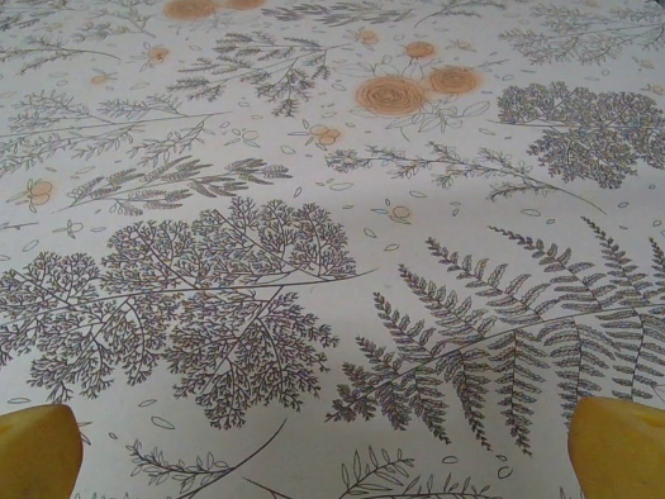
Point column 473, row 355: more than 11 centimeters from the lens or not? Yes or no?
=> yes
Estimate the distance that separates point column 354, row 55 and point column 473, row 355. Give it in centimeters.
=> 21.5 centimeters
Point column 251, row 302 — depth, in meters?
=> 0.197 meters
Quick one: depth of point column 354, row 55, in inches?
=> 12.4 inches
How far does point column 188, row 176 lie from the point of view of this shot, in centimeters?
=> 24.4 centimeters
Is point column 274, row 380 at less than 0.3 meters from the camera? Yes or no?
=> yes
